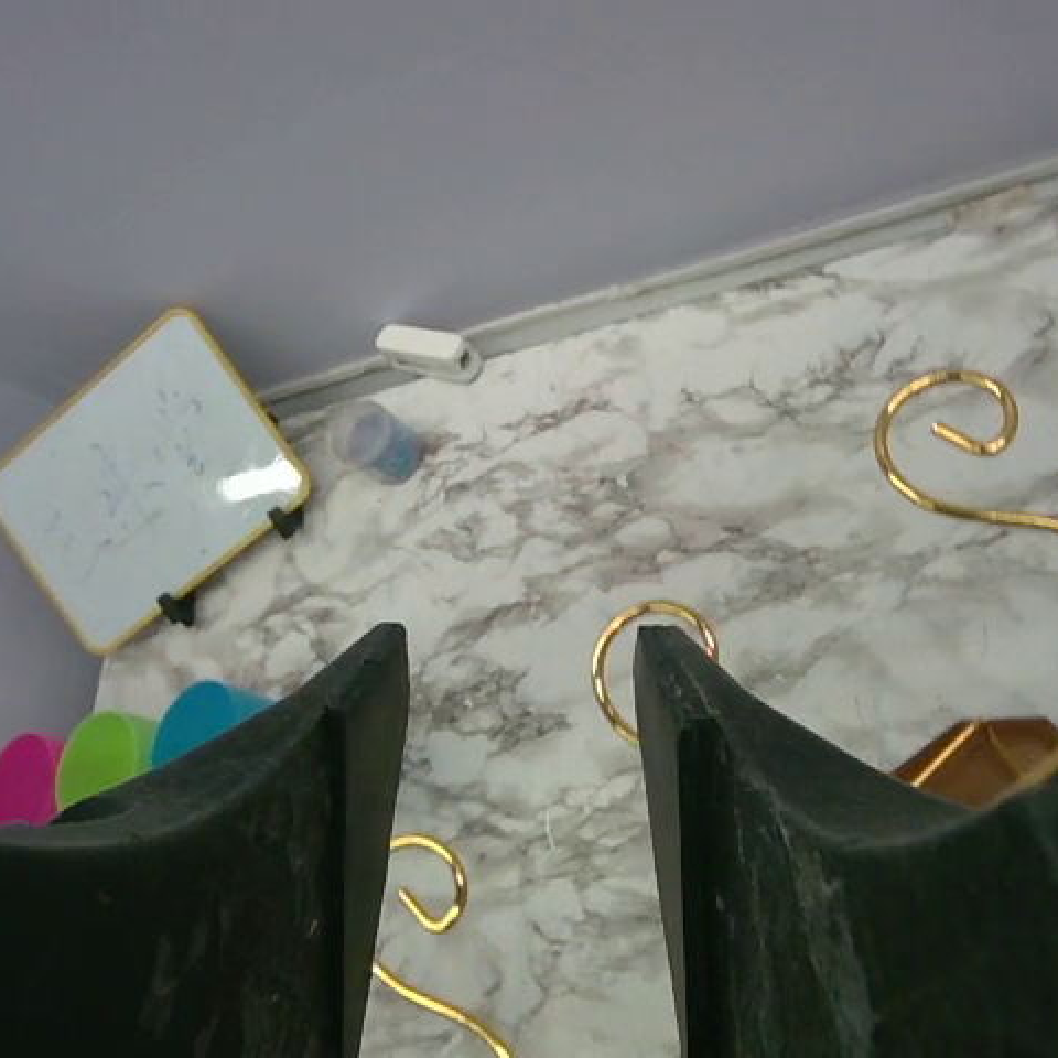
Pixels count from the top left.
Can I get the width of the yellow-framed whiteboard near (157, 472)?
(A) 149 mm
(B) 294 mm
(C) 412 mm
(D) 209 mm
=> (D)
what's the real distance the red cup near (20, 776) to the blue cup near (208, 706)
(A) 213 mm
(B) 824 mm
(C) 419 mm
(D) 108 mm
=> (A)
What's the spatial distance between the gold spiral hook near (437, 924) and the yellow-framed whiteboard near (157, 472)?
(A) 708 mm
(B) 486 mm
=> (B)
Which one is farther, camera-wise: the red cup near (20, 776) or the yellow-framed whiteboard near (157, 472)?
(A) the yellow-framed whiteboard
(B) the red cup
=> (A)
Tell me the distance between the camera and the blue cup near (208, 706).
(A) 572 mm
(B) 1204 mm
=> (A)
